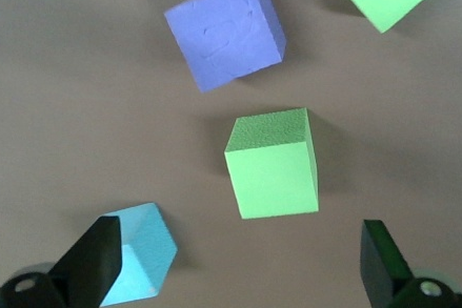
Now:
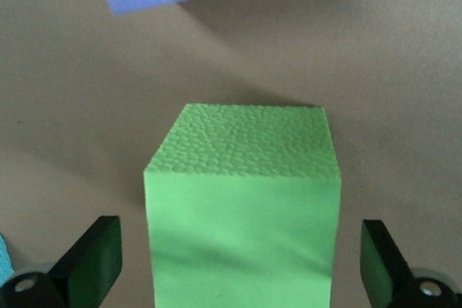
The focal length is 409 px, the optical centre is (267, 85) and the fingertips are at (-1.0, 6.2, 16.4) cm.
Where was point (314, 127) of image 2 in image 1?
[298, 119]
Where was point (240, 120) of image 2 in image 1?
[263, 122]
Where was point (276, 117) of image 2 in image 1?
[281, 117]
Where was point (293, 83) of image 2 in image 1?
[288, 98]
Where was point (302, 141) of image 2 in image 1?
[292, 127]
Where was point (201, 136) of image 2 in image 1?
[246, 133]
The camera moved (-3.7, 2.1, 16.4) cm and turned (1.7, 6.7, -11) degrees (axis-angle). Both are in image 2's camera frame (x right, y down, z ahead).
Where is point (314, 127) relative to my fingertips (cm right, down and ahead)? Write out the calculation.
Match in image 1: (298, 119)
Lens distortion: small
Without the rotation = (298, 119) rotated by (-1.7, -6.7, 11) degrees = (242, 132)
Disparity in x = 242 - 314 = -72 px
Pixels from centre = 242 - 267 = -25 px
Depth = (focal length * move right - pixels from centre * move ahead) / disparity = (409 * (-3.7) - (-25) * 16.4) / (-72) = (-1513.3 - (-410)) / (-72) = -1103.3 / (-72) = 15.3 cm
Right of the camera = (x - centre x) * depth / focal length = (314 - 267) * 15.3 / 409 = 1.8 cm
Down from the camera = (y - centre y) * depth / focal length = (127 - 85) * 15.3 / 409 = 1.6 cm
From the fingertips = (right, down, depth) - fingertips = (1.8, 1.6, 15.3) - (-1.0, 6.2, 16.4) = (2.8, -4.6, -1.1) cm
Between the fingers? no
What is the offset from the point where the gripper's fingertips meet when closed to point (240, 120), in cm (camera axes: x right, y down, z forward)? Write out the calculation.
Match in image 1: (263, 122)
Lens distortion: small
Without the rotation = (263, 122) rotated by (-1.7, -6.7, 11) degrees = (207, 129)
Disparity in x = 207 - 240 = -33 px
Pixels from centre = 207 - 267 = -60 px
Depth = (focal length * move right - pixels from centre * move ahead) / disparity = (409 * (-3.7) - (-60) * 16.4) / (-33) = (-1513.3 - (-984)) / (-33) = -529.3 / (-33) = 16.0 cm
Right of the camera = (x - centre x) * depth / focal length = (240 - 267) * 16.0 / 409 = -1.1 cm
Down from the camera = (y - centre y) * depth / focal length = (120 - 85) * 16.0 / 409 = 1.4 cm
From the fingertips = (right, down, depth) - fingertips = (-1.1, 1.4, 16.0) - (-1.0, 6.2, 16.4) = (-0.1, -4.8, -0.4) cm
Between the fingers? no
